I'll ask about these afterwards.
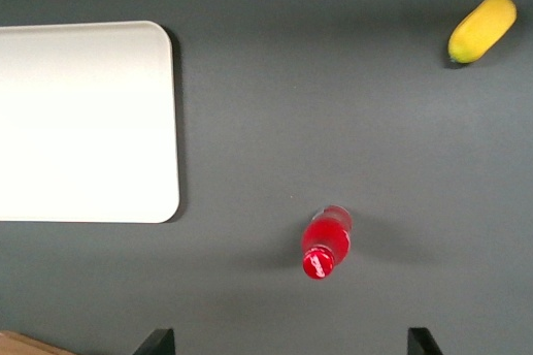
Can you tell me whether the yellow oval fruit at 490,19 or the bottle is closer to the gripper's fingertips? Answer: The bottle.
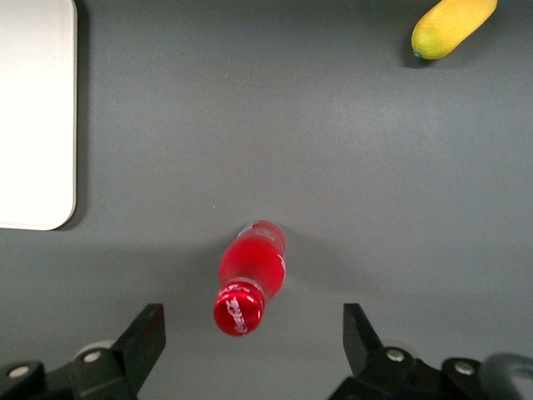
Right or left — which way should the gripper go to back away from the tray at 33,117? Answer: Right.
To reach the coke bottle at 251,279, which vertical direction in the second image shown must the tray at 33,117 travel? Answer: Down.
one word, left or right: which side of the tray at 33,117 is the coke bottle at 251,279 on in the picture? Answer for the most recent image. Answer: Right.
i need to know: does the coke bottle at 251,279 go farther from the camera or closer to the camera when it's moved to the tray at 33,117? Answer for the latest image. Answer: Farther.
